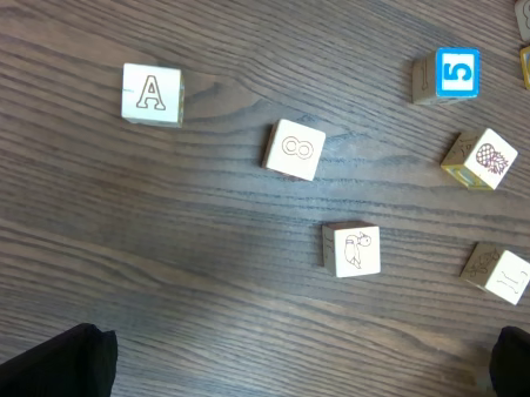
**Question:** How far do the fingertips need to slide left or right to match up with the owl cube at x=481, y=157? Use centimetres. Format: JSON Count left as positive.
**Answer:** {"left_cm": -12.6}

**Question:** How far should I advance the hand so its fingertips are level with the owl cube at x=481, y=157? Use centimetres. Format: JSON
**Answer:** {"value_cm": 17.0}

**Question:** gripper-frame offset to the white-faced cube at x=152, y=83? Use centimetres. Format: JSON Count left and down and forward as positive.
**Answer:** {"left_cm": 7.6, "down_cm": -4.4, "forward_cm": 14.7}

